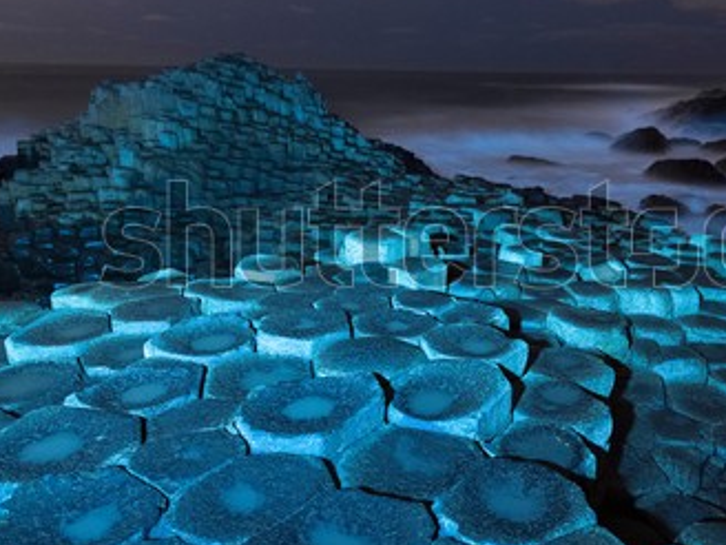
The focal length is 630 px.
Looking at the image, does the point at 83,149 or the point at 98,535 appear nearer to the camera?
the point at 98,535

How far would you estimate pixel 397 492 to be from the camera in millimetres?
2139

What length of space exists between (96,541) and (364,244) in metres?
3.04

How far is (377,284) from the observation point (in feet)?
13.7

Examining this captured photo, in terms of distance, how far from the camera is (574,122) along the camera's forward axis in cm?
2456

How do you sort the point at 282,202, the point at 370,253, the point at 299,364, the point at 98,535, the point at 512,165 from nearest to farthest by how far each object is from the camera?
the point at 98,535, the point at 299,364, the point at 370,253, the point at 282,202, the point at 512,165

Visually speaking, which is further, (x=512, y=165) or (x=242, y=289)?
(x=512, y=165)

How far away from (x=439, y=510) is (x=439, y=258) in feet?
9.75

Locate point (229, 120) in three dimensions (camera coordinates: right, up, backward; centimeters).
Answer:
(-211, 250, -1072)

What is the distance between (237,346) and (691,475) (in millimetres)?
2225

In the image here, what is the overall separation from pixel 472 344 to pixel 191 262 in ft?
21.8

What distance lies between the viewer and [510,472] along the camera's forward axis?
7.17 ft

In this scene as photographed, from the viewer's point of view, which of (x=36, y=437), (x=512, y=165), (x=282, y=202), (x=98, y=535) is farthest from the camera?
(x=512, y=165)

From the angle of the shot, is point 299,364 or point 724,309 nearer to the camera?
point 299,364

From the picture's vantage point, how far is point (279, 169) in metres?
10.4

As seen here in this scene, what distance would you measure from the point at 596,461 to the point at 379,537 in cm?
97

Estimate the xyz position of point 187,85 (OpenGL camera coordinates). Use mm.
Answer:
(-2789, 3077, -10821)

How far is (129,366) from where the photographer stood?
3.07 metres

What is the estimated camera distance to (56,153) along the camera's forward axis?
34.8ft

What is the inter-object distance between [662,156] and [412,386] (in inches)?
711

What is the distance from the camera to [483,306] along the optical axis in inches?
143

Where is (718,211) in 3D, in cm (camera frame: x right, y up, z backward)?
(716, 123, -1159)

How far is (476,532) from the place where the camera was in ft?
6.31
